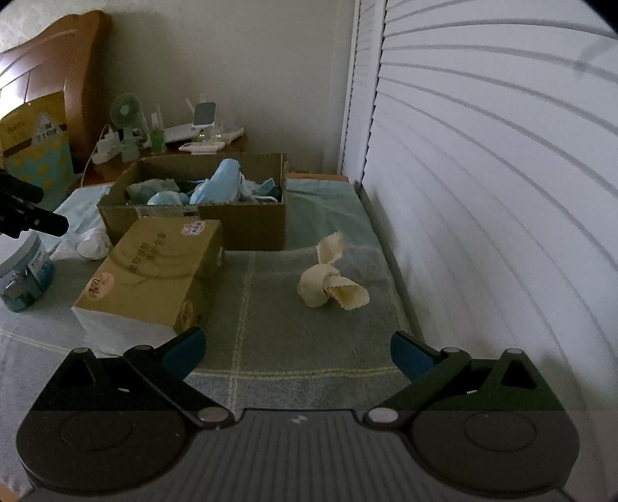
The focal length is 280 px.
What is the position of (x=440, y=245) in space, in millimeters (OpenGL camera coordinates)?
(125, 18, -230)

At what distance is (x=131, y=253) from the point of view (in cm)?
22.0

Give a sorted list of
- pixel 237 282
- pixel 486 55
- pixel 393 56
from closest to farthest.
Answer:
pixel 486 55 → pixel 237 282 → pixel 393 56

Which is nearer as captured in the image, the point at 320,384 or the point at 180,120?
the point at 320,384

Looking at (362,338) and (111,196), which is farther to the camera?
(111,196)

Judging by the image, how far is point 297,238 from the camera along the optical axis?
344 mm

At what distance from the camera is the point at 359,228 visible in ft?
1.206

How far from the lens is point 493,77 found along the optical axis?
0.424 feet

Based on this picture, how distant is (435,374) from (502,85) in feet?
0.602

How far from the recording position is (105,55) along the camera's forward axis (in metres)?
0.656

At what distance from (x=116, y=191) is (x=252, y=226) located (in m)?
0.194

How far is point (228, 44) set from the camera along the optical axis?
28.14 inches

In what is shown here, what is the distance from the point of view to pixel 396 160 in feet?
1.109

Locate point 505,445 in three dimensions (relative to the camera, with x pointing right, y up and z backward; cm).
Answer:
(4.0, -3.5, -3.7)

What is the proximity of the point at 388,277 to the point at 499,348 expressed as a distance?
0.162 meters

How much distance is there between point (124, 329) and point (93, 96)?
0.968 m

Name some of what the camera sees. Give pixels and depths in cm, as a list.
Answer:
- slatted wall (483, 193): 16.6 cm
- bedspread (309, 348): 23.1 cm

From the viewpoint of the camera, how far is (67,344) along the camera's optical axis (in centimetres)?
20.9
